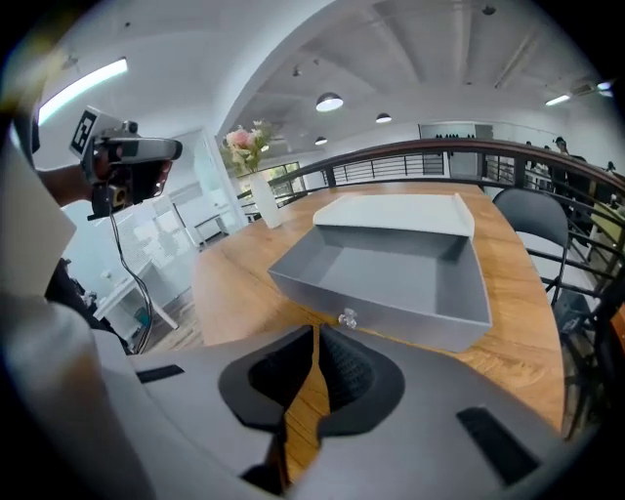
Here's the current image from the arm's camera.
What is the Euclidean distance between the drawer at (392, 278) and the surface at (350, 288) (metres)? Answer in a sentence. The actual distance between the drawer at (392, 278) and the surface at (350, 288) is close to 0.066 m.
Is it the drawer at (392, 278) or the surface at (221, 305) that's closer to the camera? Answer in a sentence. Out of the drawer at (392, 278) and the surface at (221, 305), closest to the camera is the drawer at (392, 278).
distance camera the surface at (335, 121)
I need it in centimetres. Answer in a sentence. The surface at (335, 121) lies at roughly 479.9 cm from the camera.
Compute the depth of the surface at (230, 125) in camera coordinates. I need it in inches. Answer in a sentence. Relative to the camera, the surface at (230, 125) sits at a depth of 72.0 in.
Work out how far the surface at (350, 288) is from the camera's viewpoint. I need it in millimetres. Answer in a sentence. From where the picture was taken, the surface at (350, 288) is about 212 mm away.
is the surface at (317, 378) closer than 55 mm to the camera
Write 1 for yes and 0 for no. 0
